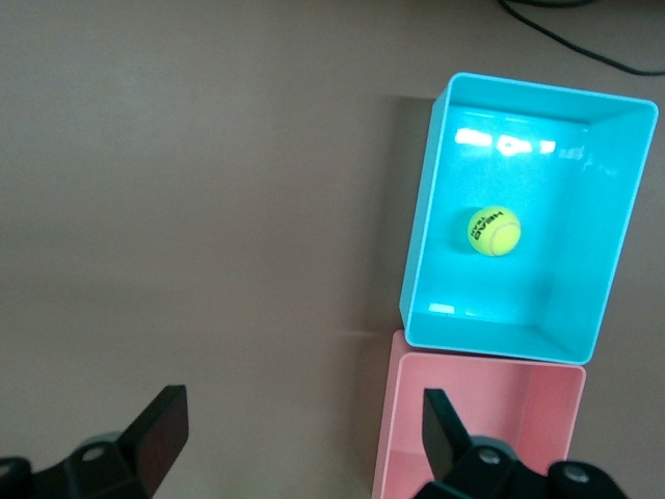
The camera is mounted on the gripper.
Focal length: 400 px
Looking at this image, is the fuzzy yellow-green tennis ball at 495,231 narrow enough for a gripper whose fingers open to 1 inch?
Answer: Nope.
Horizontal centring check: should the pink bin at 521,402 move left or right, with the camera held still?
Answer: Left.
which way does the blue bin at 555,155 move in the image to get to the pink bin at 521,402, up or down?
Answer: Down.
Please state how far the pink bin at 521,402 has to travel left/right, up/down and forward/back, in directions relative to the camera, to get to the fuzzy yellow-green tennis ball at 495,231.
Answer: Left by 3.4 inches / up by 10.2 inches / back by 4.5 inches.
